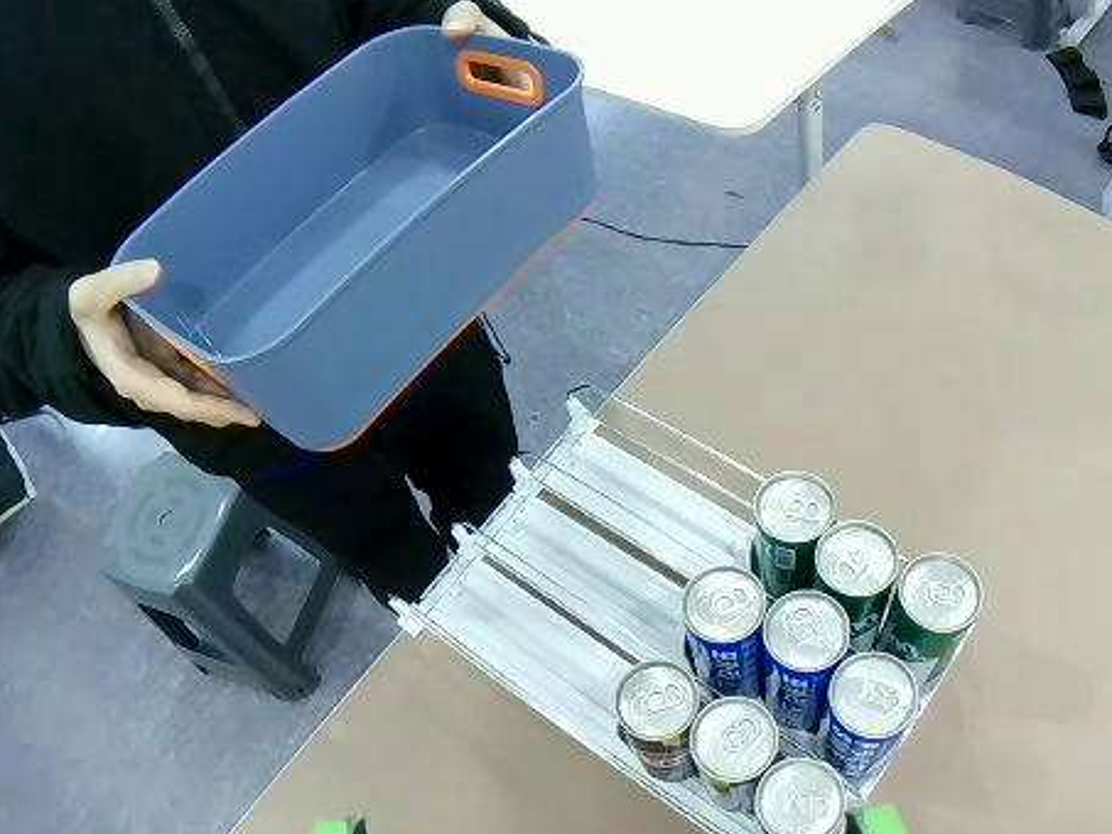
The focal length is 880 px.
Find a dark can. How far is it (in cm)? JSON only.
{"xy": [806, 621], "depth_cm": 51.1}
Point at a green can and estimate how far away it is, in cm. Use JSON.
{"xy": [794, 504], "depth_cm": 55.0}
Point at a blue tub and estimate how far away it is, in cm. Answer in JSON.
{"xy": [325, 258], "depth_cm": 55.4}
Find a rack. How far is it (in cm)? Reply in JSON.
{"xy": [553, 597], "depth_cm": 69.9}
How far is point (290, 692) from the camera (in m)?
1.66
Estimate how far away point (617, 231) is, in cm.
217.8
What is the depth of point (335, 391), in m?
0.47
